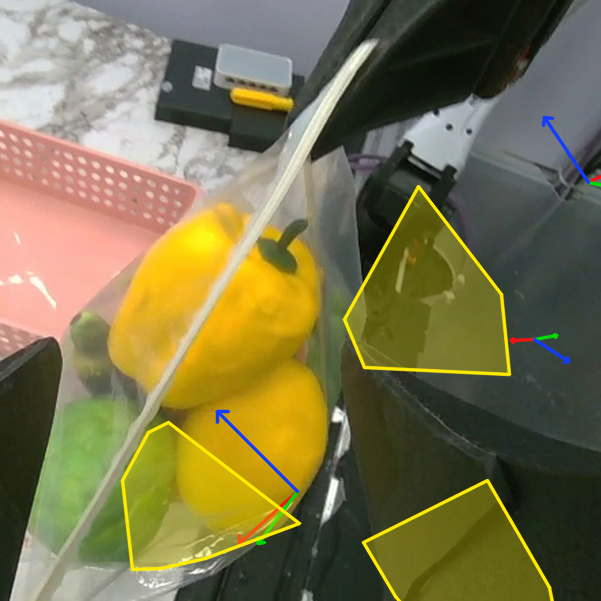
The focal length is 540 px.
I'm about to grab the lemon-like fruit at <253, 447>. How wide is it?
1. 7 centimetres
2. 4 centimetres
1. 7 centimetres
